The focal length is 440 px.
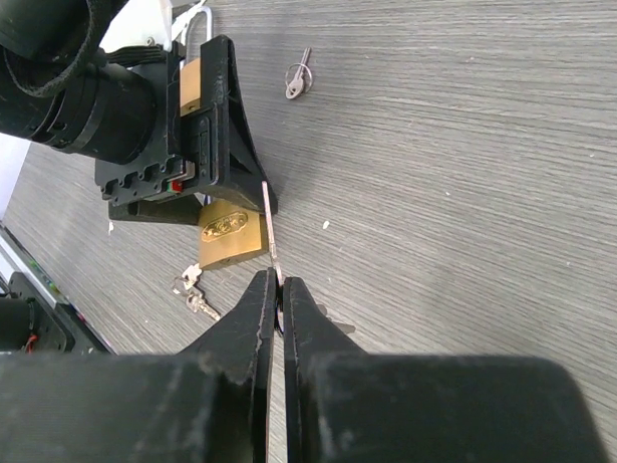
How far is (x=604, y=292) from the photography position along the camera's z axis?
0.199 metres

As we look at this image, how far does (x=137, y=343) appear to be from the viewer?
1.272 ft

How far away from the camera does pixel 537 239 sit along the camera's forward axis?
0.219m

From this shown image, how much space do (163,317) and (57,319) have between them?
184 millimetres

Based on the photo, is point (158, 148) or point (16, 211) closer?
point (158, 148)

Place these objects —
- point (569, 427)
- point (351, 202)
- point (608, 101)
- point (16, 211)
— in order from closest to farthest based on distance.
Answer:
point (569, 427) < point (608, 101) < point (351, 202) < point (16, 211)

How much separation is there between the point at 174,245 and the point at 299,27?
0.702ft

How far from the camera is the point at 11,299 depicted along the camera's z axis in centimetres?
48.4

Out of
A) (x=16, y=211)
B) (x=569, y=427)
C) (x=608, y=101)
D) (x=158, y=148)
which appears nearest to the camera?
(x=569, y=427)

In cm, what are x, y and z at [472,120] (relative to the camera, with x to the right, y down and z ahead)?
(9.3, -6.3, 25.2)

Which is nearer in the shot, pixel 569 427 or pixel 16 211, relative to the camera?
pixel 569 427

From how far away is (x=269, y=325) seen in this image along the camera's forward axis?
96mm

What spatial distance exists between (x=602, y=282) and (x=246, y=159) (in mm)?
210

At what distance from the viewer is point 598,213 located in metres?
0.206

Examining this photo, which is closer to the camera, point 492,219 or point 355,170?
point 492,219

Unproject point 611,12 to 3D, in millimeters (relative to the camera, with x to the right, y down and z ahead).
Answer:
(150, -109, 222)

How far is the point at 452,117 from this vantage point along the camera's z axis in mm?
258

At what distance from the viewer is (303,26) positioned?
0.349 m

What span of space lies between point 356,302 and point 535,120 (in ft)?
0.461

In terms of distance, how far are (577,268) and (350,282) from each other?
12.1cm

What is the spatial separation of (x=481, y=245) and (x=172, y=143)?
0.180m

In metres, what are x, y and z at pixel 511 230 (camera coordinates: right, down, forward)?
(0.104, 0.000, 0.227)

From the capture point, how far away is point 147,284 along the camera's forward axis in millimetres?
397
